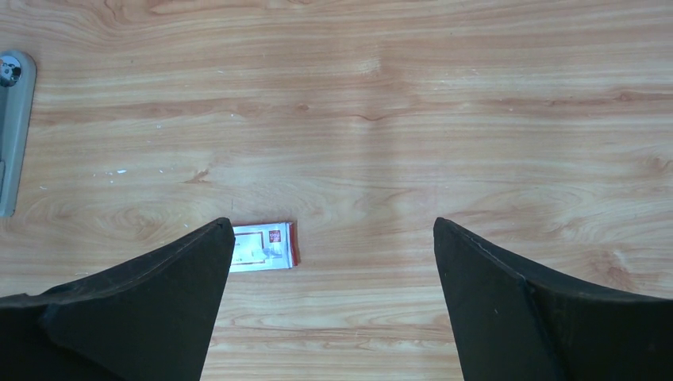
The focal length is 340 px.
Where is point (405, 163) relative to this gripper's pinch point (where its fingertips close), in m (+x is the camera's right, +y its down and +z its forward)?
(0.062, -0.039, 0.138)

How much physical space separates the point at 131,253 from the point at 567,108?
39.8 cm

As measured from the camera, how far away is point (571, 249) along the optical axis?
27.7cm

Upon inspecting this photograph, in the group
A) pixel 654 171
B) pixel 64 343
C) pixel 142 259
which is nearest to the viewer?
pixel 64 343

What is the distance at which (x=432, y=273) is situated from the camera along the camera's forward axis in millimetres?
286

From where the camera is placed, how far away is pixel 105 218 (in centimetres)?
31.0

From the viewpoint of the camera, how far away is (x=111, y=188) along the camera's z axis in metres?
0.309

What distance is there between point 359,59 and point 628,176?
241 millimetres

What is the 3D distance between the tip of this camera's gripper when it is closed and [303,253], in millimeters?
153

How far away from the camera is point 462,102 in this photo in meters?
0.284

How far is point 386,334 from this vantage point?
29.0cm

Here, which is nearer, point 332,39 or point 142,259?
point 142,259

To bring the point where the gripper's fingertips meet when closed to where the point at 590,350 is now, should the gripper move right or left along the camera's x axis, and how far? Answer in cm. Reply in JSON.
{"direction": "right", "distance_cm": 4.5}

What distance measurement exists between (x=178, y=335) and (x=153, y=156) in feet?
0.813

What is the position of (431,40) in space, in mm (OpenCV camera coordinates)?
(83, -125, 286)

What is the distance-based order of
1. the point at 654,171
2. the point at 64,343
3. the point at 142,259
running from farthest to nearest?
the point at 654,171, the point at 142,259, the point at 64,343

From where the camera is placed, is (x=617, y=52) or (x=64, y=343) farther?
(x=617, y=52)

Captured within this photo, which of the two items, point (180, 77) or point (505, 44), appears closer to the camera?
point (505, 44)

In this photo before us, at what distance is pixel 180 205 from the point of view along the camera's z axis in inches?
11.97

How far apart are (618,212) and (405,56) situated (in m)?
0.216

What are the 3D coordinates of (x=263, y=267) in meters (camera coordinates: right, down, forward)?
(-0.058, 0.066, 0.286)

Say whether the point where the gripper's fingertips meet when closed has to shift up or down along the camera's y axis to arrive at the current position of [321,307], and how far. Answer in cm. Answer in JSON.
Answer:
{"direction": "down", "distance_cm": 8.5}

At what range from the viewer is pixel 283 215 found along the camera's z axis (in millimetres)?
297

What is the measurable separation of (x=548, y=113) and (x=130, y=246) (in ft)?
1.252

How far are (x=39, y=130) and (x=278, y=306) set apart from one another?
277 millimetres

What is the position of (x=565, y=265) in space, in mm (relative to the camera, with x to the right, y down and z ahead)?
(191, 63, 278)

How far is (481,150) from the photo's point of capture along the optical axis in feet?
0.928
